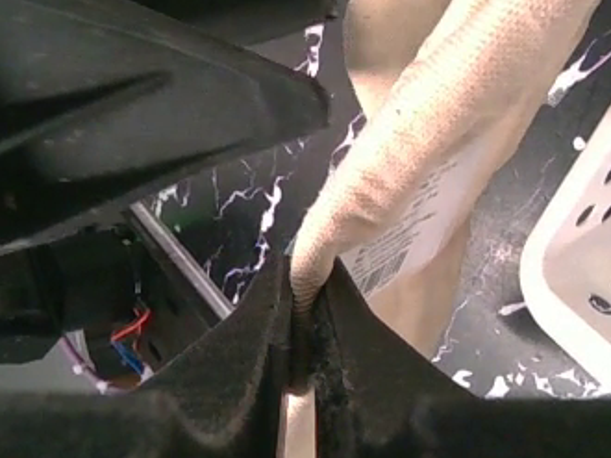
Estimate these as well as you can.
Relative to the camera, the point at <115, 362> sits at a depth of 537 millimeters.
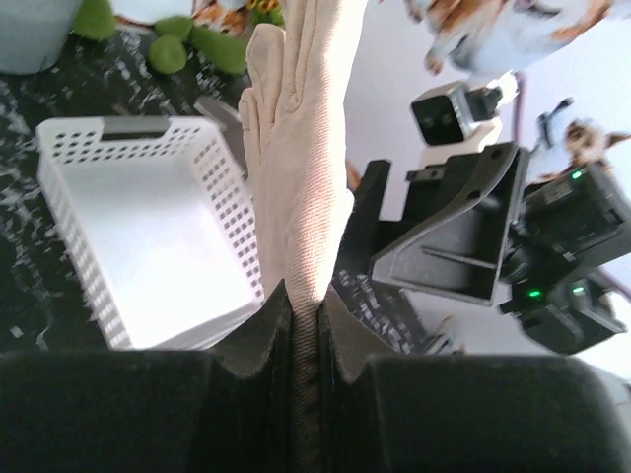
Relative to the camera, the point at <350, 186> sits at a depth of 909 millimeters.
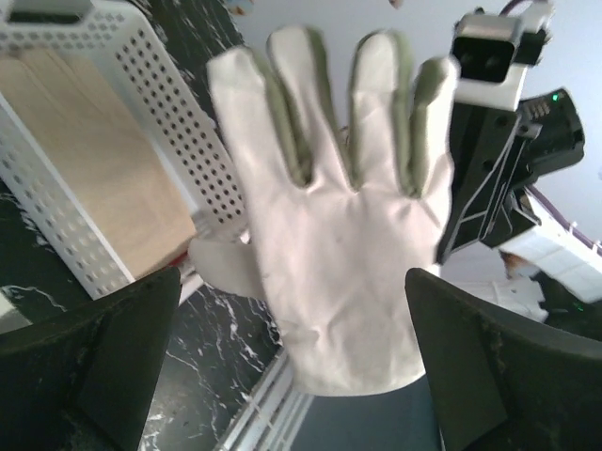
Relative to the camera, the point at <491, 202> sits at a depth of 284 millimeters.
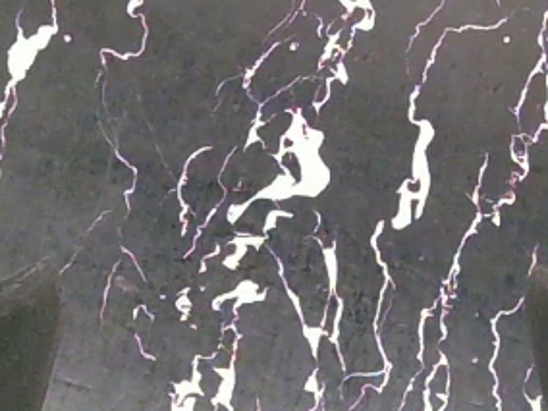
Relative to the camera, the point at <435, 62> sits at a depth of 352 millimeters.
